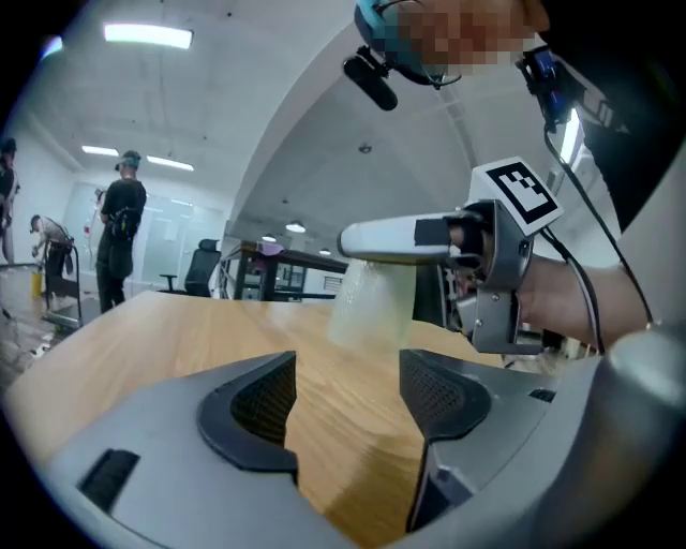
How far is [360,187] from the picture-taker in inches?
151.01

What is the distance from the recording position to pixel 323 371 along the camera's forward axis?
228 millimetres

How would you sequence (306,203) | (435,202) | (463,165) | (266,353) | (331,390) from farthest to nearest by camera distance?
(306,203) > (435,202) > (463,165) > (266,353) > (331,390)

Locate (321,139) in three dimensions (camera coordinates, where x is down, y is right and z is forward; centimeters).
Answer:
(-244.7, -45.8, 245.9)

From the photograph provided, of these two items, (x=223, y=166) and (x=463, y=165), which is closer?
(x=463, y=165)

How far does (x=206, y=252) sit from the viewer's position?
1674 millimetres

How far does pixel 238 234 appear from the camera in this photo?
5.24 m

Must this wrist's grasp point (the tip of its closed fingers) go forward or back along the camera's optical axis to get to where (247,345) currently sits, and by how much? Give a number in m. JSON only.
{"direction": "forward", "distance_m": 0.144}

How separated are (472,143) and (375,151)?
1.73m

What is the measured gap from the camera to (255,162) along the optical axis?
5.314 ft

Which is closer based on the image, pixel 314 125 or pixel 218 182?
pixel 314 125

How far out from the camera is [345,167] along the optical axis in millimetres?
3191

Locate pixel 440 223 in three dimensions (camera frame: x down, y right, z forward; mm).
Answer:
(-34, 64, 99)

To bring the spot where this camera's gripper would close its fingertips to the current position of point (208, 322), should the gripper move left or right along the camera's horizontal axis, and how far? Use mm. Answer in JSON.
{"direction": "left", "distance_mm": 326}

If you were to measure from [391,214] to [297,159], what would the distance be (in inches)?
131.80

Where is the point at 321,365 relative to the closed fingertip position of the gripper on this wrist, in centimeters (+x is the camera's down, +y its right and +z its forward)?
(9.9, -4.9, 13.5)

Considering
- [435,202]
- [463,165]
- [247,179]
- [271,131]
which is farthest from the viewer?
[435,202]

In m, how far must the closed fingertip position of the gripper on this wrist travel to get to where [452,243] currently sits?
0.10

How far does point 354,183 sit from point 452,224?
4236 millimetres

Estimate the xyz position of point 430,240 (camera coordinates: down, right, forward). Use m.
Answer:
(-0.022, 0.056, 0.100)

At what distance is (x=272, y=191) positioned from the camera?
162.41 inches

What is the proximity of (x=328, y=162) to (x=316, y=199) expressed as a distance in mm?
1584

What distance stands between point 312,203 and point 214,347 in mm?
5156

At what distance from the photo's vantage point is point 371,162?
9.717ft

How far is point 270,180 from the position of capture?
11.945 feet
